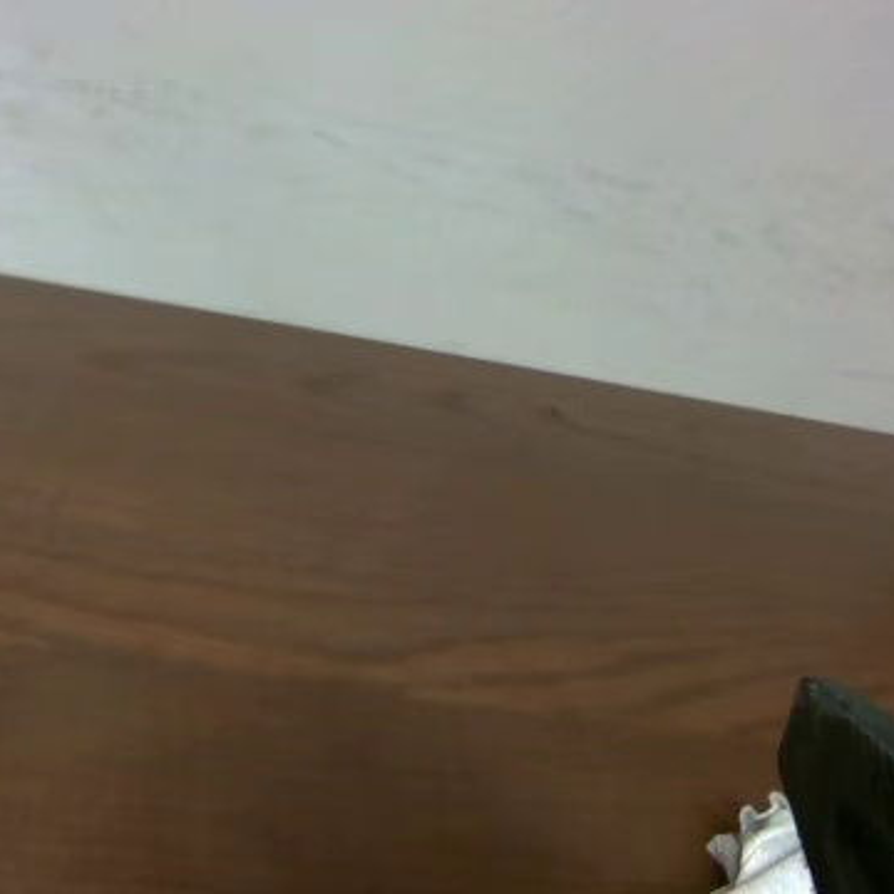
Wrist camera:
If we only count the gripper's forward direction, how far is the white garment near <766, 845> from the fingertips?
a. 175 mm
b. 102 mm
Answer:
b.
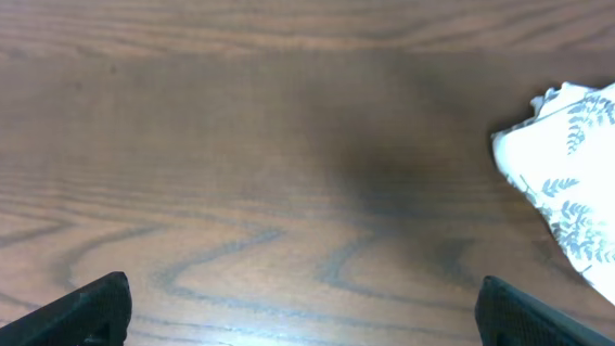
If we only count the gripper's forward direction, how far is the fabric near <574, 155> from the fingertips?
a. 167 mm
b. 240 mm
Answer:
a.
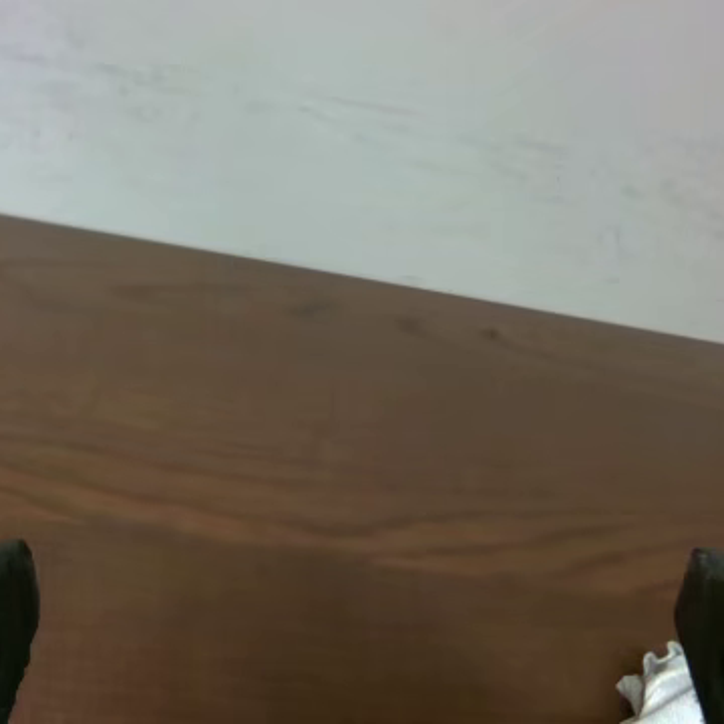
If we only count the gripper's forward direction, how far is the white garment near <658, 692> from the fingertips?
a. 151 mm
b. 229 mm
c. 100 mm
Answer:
c.
